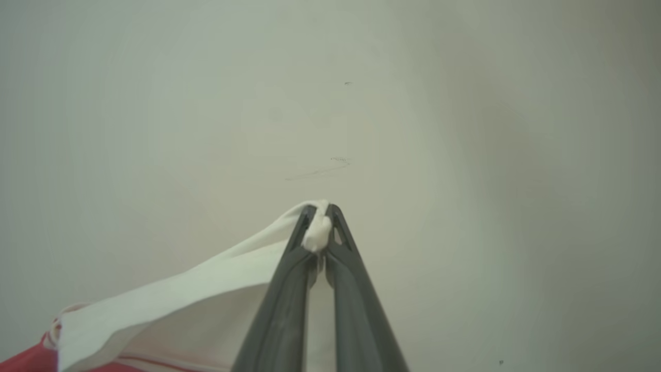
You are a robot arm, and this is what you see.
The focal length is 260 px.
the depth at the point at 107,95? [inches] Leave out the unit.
16.0

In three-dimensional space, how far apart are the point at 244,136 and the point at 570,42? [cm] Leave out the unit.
52.1

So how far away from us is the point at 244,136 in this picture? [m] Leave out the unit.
0.379

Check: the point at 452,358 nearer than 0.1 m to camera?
no

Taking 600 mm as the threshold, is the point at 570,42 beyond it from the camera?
no

